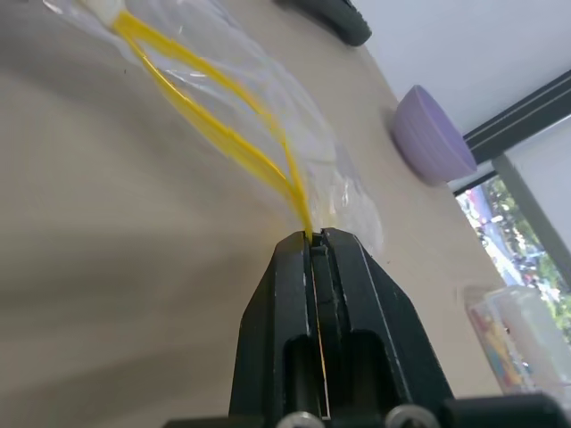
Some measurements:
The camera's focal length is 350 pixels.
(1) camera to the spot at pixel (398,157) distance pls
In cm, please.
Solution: 38.3 cm
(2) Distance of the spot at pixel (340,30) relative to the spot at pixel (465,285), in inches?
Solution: 14.1 in
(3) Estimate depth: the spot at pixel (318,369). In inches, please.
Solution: 2.4 in
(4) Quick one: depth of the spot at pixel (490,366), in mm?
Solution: 288 mm
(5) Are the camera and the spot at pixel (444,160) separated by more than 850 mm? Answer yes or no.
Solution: no
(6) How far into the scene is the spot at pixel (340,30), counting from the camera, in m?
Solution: 0.473 m
